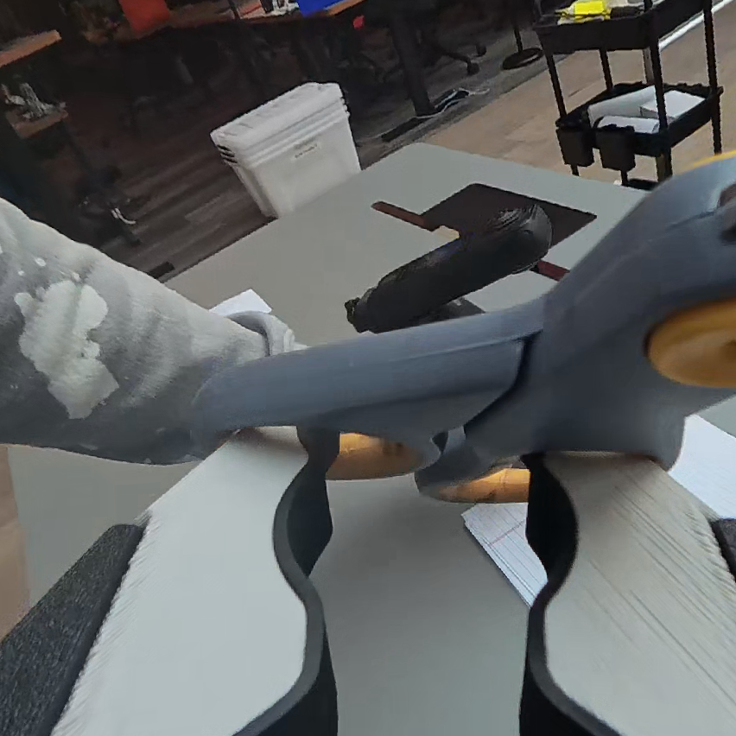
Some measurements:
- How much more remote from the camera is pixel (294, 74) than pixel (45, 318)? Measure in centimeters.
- About 464.4 cm.
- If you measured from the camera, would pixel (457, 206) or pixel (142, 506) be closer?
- Pixel (142, 506).
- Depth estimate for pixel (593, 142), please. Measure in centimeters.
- About 194.0 cm.
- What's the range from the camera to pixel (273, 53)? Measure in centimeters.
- About 511.3 cm.
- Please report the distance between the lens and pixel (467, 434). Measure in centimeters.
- About 10.7 cm.
